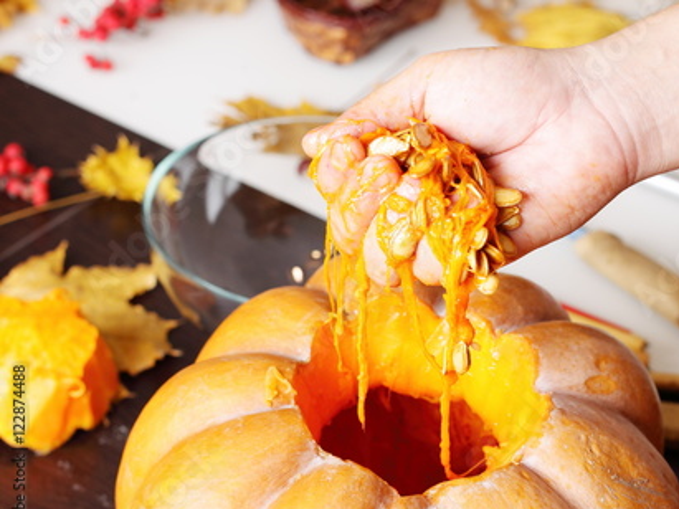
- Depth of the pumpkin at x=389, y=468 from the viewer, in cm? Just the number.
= 71.7
